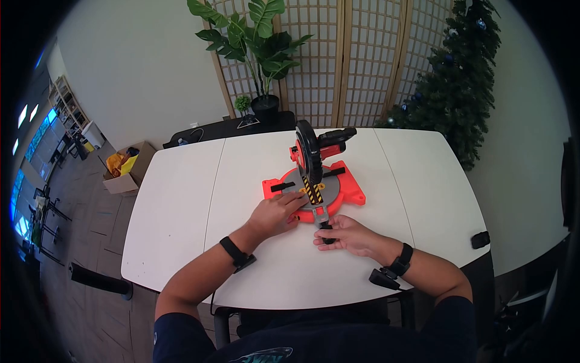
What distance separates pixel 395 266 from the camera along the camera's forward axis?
0.304 meters

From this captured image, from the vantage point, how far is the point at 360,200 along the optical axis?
457mm

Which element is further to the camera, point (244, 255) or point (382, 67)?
point (382, 67)

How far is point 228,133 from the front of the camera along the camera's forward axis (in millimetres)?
1176

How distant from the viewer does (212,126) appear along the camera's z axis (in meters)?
1.257

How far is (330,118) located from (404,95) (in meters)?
0.649

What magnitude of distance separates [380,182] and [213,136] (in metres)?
1.097

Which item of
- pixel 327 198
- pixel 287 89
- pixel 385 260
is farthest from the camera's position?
pixel 287 89

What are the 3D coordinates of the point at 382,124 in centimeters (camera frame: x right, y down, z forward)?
(62.9, -43.1, 116.9)

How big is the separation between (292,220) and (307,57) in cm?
100.4

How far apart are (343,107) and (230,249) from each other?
1244mm

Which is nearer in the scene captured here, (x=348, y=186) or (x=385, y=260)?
(x=385, y=260)

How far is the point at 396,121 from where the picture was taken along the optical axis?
1.062 meters

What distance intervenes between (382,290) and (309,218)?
10.52 inches

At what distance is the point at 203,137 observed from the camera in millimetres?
1171

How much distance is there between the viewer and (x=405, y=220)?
46.9 cm

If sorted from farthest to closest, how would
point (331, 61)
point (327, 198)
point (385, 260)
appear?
point (331, 61)
point (327, 198)
point (385, 260)

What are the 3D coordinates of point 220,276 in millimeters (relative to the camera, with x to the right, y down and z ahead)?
(-149, 185, 321)

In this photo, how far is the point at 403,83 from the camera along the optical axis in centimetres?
104.4

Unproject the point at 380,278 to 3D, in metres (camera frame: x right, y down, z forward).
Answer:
(0.179, 0.194, 0.319)

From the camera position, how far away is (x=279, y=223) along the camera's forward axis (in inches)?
15.50

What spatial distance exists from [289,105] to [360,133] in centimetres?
74.5

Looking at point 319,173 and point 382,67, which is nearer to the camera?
point 319,173
